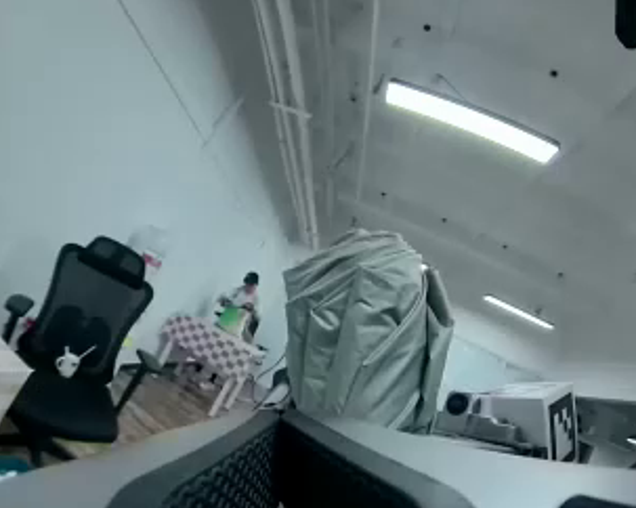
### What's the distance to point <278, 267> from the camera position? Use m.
5.23 meters

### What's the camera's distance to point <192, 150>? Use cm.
219 centimeters

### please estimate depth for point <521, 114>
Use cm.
239 centimeters

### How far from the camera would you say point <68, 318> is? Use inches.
46 inches

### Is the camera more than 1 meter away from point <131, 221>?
yes

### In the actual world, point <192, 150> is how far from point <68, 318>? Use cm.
151 centimeters

